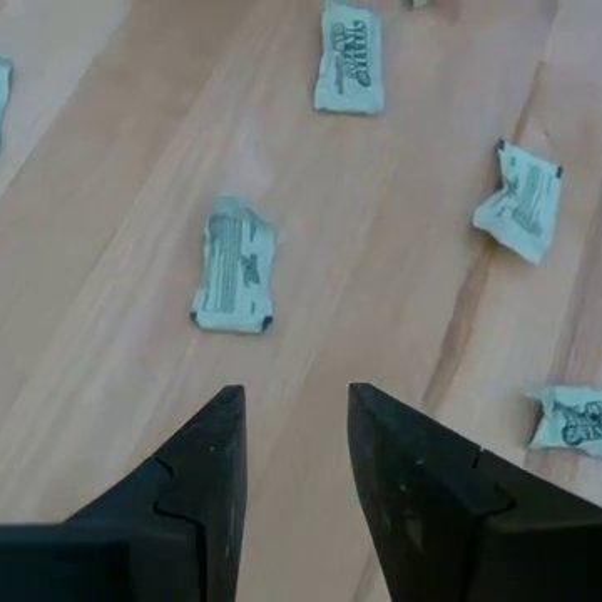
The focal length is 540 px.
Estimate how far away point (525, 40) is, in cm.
27.2
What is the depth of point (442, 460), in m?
0.07
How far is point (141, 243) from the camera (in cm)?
21.5
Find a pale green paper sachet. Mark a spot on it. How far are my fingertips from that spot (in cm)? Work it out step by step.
Where the fingertips would meet: at (293, 401), depth ≈ 11.0 cm
Pale green paper sachet: at (597, 420), depth ≈ 21.3 cm
Ahead = object depth - fingertip depth = 21.3 - 11.0 = 10.3 cm
Right of the fingertips ≈ 13.1 cm
Down from the fingertips ≈ 2.6 cm
Straight-line distance = sqrt(ahead^2 + right^2 + down^2) = sqrt(10.3^2 + 13.1^2 + 2.6^2) = 16.9 cm
